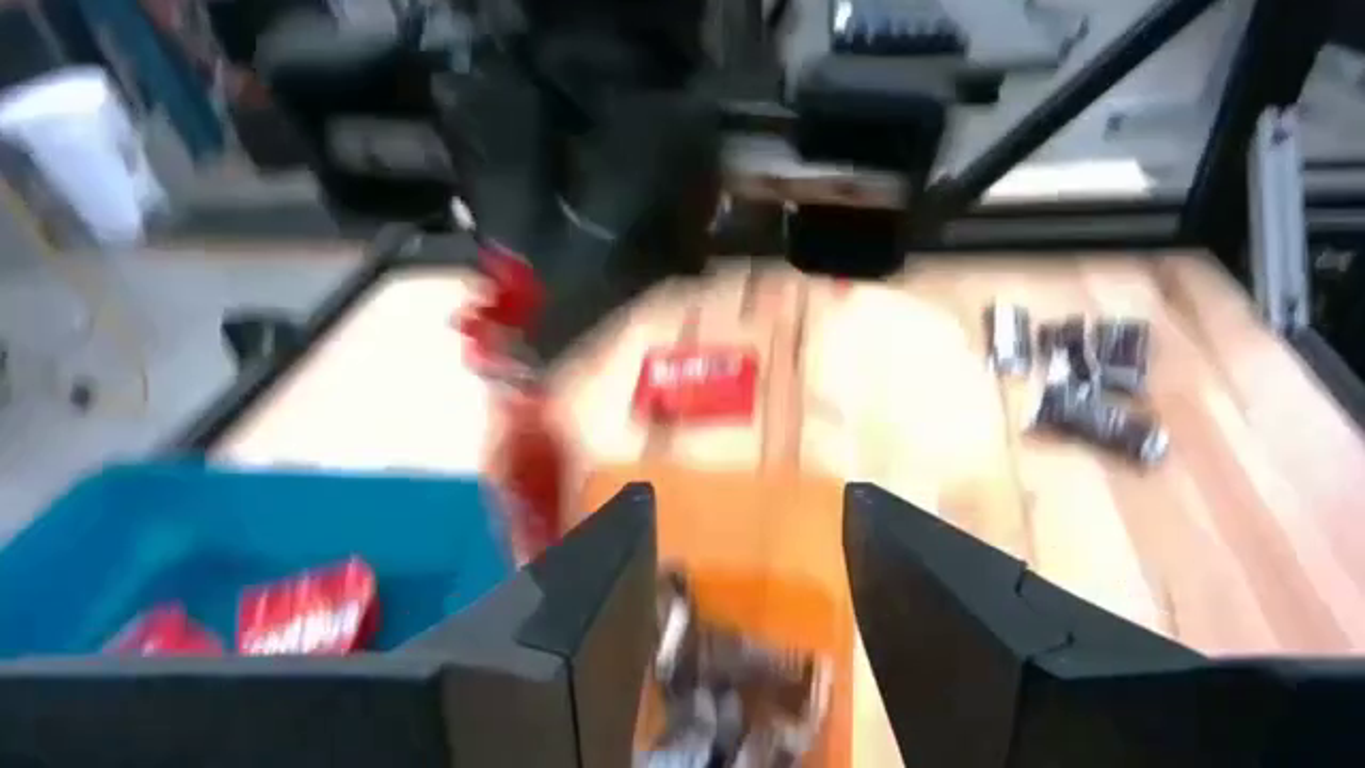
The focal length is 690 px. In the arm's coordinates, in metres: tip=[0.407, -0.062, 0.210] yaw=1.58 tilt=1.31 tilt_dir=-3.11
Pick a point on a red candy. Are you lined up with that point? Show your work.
Red candy: at (306, 615)
Where the gripper would land if lowered straight down: below the image
Error right in the image ≈ -0.222 m
Error up in the image ≈ 0.141 m
Image right, in the arm's axes = (cos(yaw), sin(yaw)) = (cos(1.58), sin(1.58)) = (-0.009, 1.000)
Image up, in the arm's axes = (-sin(yaw), cos(yaw)) = (-1.000, -0.009)
Move = error right · image right + error up · image up = -0.222 · (-0.009, 1.000) + 0.141 · (-1.000, -0.009) = (-0.139, -0.223) m
Target = tip + move = (0.407, -0.062) + (-0.139, -0.223) = (0.268, -0.285) m
Distance to move = √((-0.139)² + (-0.223)²) = 0.263 m
Lined up (within 0.02 m)? 0.263 ≥ 0.02, so no
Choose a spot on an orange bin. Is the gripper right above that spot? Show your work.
Orange bin: at (751, 525)
Where the gripper would land if lowered straight down: below the image
Error right in the image ≈ 0.006 m
Error up in the image ≈ 0.163 m
Image right, in the arm's axes = (cos(yaw), sin(yaw)) = (cos(1.58), sin(1.58)) = (-0.009, 1.000)
Image up, in the arm's axes = (-sin(yaw), cos(yaw)) = (-1.000, -0.009)
Move = error right · image right + error up · image up = 0.006 · (-0.009, 1.000) + 0.163 · (-1.000, -0.009) = (-0.163, 0.005) m
Target = tip + move = (0.407, -0.062) + (-0.163, 0.005) = (0.244, -0.057) m
Distance to move = √((-0.163)² + 0.005²) = 0.163 m
Lined up (within 0.02 m)? 0.163 ≥ 0.02, so no
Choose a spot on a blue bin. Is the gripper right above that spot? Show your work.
Blue bin: at (178, 532)
Where the gripper would land if lowered straight down: below the image
Error right in the image ≈ -0.332 m
Error up in the image ≈ 0.207 m
Image right, in the arm's axes = (cos(yaw), sin(yaw)) = (cos(1.58), sin(1.58)) = (-0.009, 1.000)
Image up, in the arm's axes = (-sin(yaw), cos(yaw)) = (-1.000, -0.009)
Move = error right · image right + error up · image up = -0.332 · (-0.009, 1.000) + 0.207 · (-1.000, -0.009) = (-0.204, -0.334) m
Target = tip + move = (0.407, -0.062) + (-0.204, -0.334) = (0.203, -0.396) m
Distance to move = √((-0.204)² + (-0.334)²) = 0.391 m
Lined up (within 0.02 m)? 0.391 ≥ 0.02, so no
